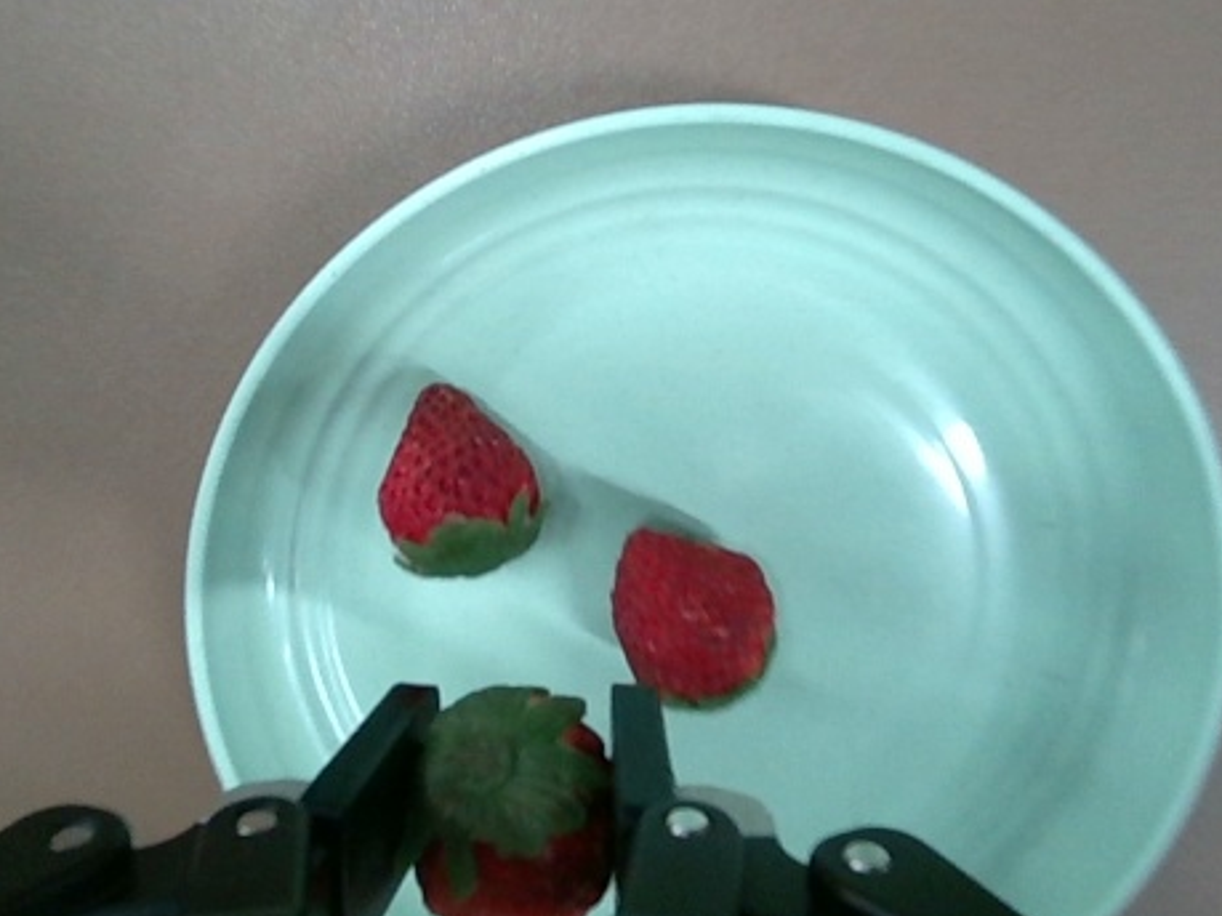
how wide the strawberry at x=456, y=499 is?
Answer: 1.2 in
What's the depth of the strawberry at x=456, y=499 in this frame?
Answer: 7.4 in
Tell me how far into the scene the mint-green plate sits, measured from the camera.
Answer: 8.1 in
